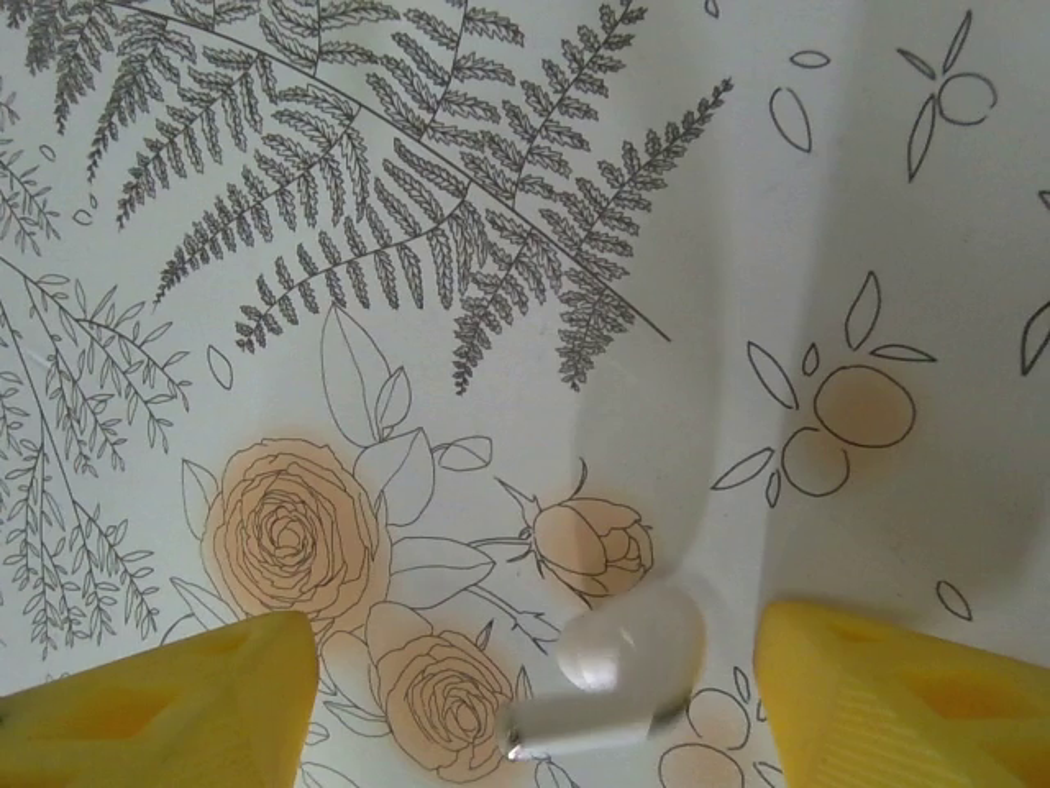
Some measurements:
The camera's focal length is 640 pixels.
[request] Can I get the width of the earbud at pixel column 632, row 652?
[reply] Around 2.1 centimeters.
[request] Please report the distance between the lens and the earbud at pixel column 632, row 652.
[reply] Around 10.0 centimeters.
